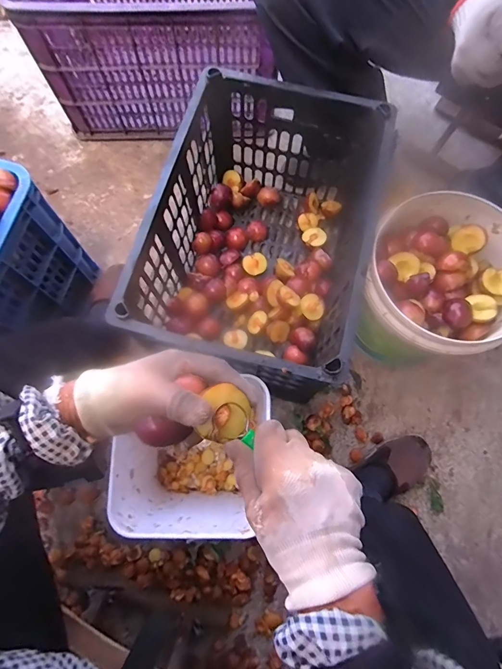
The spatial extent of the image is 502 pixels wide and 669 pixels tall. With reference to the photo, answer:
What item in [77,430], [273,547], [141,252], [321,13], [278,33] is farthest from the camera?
[278,33]

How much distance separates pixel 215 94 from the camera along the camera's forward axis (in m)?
0.650

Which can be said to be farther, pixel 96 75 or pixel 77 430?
pixel 96 75

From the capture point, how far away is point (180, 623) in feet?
2.022

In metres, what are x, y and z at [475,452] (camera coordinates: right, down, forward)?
(0.461, 0.243, 0.743)

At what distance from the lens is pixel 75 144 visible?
36.80 inches

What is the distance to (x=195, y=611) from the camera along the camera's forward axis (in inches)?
24.75

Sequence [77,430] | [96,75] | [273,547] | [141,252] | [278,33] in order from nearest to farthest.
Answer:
[273,547] < [77,430] < [141,252] < [278,33] < [96,75]

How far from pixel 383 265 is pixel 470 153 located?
2.058ft

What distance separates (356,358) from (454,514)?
353 mm

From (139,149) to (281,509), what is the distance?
0.967 m

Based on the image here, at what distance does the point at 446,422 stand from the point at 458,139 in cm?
73.7

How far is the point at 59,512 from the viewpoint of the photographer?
0.686 meters

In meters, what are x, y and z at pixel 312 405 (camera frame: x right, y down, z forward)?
(0.130, 0.149, 0.764)

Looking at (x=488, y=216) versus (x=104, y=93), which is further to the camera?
(x=104, y=93)

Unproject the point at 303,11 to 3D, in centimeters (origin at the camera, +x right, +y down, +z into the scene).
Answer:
(8.8, -53.9, 60.4)

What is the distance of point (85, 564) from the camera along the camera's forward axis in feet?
2.162

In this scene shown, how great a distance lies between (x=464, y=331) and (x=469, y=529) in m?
0.405

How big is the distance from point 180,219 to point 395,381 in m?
0.554

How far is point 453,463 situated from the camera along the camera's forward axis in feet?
2.416

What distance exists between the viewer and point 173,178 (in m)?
0.585

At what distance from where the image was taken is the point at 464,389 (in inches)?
30.87

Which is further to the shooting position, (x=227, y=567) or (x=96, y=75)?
(x=96, y=75)
